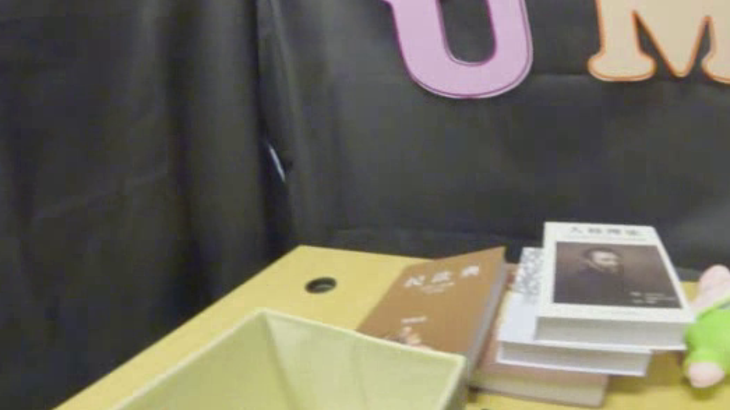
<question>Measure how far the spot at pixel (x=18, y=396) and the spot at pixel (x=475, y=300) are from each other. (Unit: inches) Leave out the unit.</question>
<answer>32.6</answer>
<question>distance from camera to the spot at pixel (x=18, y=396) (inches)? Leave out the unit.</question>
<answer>23.5</answer>
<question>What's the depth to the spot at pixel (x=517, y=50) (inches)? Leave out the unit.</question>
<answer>31.2</answer>
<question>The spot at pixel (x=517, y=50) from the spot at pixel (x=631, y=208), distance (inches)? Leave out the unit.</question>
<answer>15.9</answer>
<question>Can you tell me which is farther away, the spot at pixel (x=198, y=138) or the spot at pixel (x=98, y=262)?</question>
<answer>spot at pixel (x=198, y=138)</answer>
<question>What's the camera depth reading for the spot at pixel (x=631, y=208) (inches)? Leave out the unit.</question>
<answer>30.2</answer>
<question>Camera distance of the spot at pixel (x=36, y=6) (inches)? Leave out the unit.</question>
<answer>24.9</answer>
